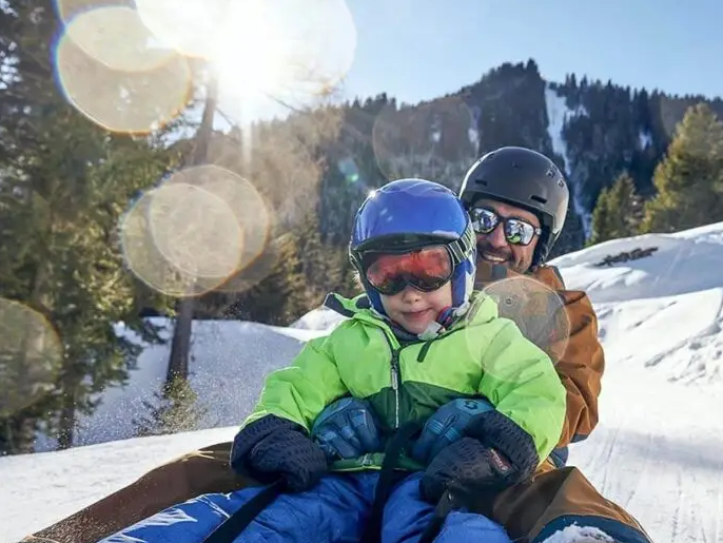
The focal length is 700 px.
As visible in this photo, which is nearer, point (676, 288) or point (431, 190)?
point (431, 190)

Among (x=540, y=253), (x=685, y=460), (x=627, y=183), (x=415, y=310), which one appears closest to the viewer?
(x=415, y=310)

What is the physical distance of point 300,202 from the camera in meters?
14.5

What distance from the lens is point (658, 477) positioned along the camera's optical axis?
4.17 metres

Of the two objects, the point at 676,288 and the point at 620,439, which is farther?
the point at 676,288

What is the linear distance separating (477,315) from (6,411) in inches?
265

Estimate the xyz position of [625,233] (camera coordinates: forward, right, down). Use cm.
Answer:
(4346, 1669, -241)

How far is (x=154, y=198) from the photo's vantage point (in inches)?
404

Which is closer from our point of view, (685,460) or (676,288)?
(685,460)

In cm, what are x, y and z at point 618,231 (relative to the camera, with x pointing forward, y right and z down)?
(4372, 1631, -255)

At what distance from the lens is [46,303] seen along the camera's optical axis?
8.04 m

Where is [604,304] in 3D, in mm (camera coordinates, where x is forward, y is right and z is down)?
(17063, 6055, 808)

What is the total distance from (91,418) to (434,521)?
9437 millimetres

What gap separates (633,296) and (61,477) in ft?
58.3

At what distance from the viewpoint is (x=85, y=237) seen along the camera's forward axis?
8484 millimetres

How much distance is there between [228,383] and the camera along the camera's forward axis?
1319cm

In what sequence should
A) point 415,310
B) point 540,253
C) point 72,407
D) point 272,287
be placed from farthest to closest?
point 272,287, point 72,407, point 540,253, point 415,310

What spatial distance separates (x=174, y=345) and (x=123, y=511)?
38.8 ft

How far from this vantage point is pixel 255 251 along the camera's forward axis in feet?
56.8

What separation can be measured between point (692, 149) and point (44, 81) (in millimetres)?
33827

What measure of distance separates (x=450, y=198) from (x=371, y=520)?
3.44 ft

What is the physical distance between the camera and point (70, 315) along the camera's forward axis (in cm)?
830

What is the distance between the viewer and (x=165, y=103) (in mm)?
9758
